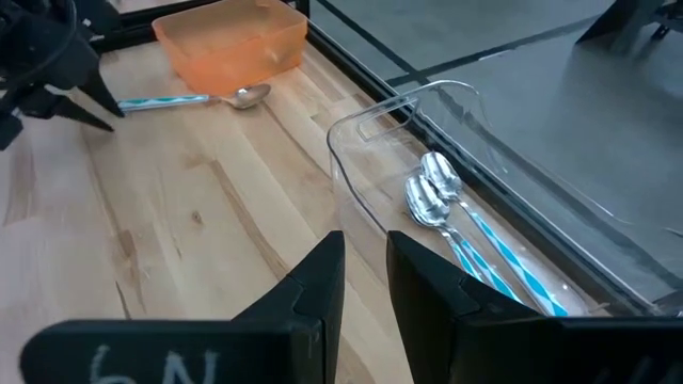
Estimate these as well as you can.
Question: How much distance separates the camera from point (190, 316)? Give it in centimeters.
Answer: 28.9

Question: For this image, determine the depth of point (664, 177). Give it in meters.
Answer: 1.631

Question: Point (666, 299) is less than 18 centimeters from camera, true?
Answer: no

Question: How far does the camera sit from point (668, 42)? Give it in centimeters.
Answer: 248.4

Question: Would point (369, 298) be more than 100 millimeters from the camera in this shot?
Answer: yes

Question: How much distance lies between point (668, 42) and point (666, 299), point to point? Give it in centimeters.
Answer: 322.9

